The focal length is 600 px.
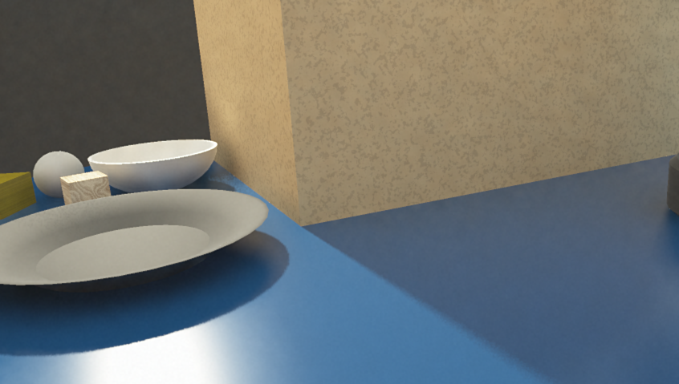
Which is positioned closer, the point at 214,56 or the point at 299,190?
the point at 299,190

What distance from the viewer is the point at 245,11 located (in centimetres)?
45.5

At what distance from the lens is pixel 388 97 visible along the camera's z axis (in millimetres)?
418

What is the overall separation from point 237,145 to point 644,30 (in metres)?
0.365

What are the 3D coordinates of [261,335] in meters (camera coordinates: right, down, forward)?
(-0.034, 0.063, 0.261)

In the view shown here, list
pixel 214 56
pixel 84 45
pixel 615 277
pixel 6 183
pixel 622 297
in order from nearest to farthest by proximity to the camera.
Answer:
pixel 622 297 < pixel 615 277 < pixel 6 183 < pixel 214 56 < pixel 84 45

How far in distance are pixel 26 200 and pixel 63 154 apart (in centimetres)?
5.1

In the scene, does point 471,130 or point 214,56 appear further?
point 214,56

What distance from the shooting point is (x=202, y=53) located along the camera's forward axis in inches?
25.15

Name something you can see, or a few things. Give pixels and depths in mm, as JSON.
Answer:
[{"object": "plate", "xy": [124, 238], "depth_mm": 401}, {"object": "ball", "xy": [54, 170], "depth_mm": 526}, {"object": "bowl", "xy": [155, 170], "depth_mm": 505}]

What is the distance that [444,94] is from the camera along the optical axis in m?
0.436

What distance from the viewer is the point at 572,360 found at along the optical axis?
0.737 feet

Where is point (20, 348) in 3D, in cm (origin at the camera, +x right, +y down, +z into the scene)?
(-14.2, 7.0, 26.6)

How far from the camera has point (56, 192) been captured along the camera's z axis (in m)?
0.533

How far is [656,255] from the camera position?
31.8 centimetres

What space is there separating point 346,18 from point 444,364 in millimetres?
248

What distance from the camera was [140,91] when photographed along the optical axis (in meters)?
1.096

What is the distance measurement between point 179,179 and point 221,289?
9.15 inches
